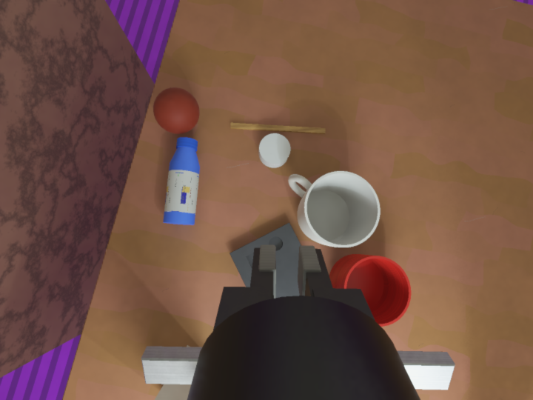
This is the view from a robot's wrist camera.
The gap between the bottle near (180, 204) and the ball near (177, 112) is 8 millimetres.
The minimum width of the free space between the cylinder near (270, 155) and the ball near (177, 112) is 97 millimetres.
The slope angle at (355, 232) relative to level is 86 deg.
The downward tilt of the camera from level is 81 deg.
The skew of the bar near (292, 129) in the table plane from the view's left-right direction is 2 deg.
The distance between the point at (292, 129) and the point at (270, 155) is 64 millimetres.
